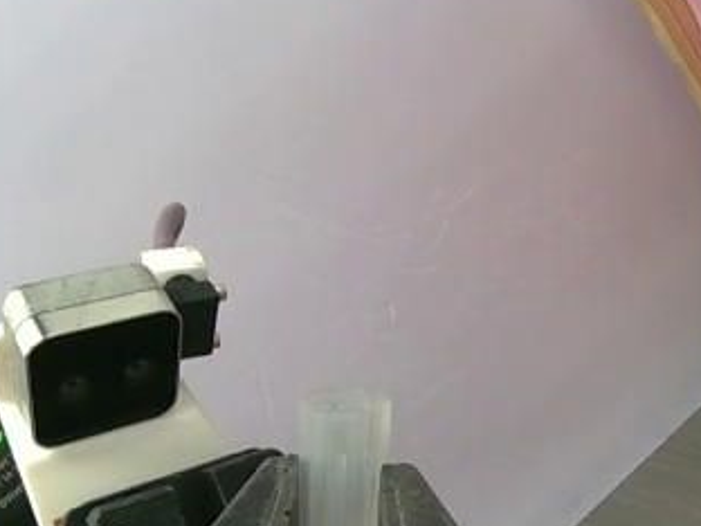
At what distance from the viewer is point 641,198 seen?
2.909 feet

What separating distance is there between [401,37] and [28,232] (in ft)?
1.224

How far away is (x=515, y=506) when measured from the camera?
847 millimetres

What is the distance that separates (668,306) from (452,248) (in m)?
0.237

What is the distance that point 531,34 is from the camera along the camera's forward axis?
863mm

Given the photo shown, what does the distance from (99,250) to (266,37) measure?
23.7cm

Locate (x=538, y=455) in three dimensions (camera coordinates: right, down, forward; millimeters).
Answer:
(185, 189, 854)

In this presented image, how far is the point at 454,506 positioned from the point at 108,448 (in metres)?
0.639

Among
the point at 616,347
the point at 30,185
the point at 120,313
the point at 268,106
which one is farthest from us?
the point at 616,347

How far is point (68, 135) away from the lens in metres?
0.760

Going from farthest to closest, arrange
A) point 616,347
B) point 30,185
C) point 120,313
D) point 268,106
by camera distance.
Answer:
point 616,347 > point 268,106 > point 30,185 > point 120,313

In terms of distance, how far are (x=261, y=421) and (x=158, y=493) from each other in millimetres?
578

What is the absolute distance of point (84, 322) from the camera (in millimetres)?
224

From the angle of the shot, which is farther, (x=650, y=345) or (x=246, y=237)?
(x=650, y=345)

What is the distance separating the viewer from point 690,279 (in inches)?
35.32

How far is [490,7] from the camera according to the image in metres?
0.854

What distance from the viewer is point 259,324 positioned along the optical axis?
797 mm

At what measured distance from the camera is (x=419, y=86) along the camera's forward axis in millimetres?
836

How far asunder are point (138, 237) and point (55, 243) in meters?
0.069

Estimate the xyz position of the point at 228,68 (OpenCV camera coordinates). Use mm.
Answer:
(-107, -167, 795)

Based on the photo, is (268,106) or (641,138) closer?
(268,106)

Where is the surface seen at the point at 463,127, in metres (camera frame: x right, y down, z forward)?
(0.106, -0.125, 0.846)
